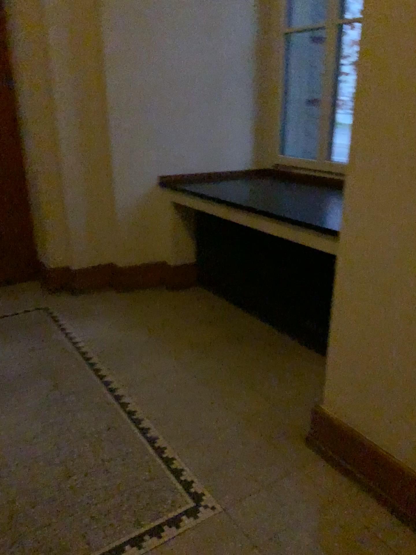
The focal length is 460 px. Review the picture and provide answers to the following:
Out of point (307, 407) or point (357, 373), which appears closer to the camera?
point (357, 373)

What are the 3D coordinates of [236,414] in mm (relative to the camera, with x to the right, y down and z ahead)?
(149, 733, 2383)

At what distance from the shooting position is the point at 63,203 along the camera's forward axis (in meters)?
3.76

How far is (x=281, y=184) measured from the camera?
4098 millimetres

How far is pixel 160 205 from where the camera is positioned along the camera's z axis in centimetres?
389

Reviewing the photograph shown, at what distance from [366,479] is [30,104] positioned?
349 cm

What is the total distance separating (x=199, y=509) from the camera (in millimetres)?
1817

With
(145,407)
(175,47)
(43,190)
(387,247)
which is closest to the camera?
(387,247)

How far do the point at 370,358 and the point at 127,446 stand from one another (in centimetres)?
116

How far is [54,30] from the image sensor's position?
332 cm

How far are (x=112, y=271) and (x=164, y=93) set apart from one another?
4.94ft

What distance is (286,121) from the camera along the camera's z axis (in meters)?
4.05

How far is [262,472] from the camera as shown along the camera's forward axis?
2.00 m

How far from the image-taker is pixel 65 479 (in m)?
1.96

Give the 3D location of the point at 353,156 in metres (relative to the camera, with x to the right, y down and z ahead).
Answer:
(0.53, -0.42, 1.69)

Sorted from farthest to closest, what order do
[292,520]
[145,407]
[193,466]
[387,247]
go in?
[145,407], [193,466], [292,520], [387,247]

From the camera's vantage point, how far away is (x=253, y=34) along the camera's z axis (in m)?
3.76

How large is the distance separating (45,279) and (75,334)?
1.05 m

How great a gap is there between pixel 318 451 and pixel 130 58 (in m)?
2.93

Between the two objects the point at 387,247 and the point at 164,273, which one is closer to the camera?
the point at 387,247

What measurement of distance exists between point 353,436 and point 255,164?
2760 mm

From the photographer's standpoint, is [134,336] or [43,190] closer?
[134,336]

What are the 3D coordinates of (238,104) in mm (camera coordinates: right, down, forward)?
(262, -1406, 3895)
